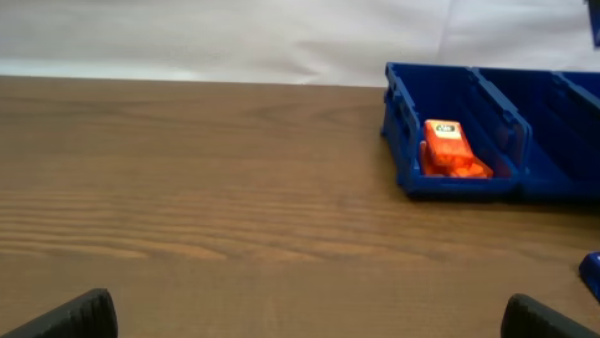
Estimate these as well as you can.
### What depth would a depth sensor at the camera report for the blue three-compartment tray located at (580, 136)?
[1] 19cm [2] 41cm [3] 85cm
2

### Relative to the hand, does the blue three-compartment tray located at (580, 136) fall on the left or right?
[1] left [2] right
2

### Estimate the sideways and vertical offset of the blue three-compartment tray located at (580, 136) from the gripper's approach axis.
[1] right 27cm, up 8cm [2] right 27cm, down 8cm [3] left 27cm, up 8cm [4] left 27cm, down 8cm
2

